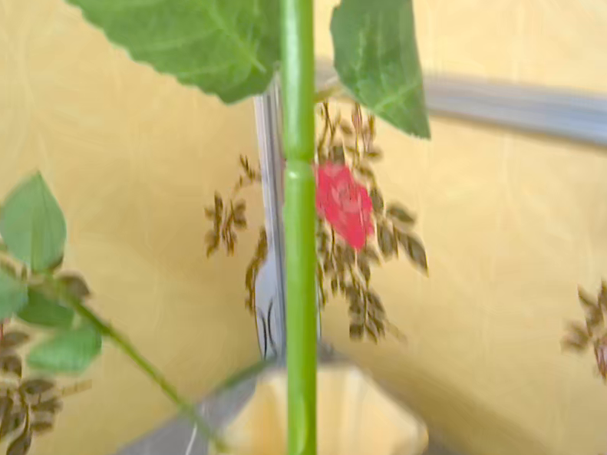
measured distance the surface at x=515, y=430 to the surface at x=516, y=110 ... 34 cm.
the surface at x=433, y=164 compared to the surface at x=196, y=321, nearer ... The surface at x=433, y=164.
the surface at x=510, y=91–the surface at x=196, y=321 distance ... 51 cm.
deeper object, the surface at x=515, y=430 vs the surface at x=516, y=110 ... The surface at x=515, y=430.
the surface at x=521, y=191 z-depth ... 50 cm.
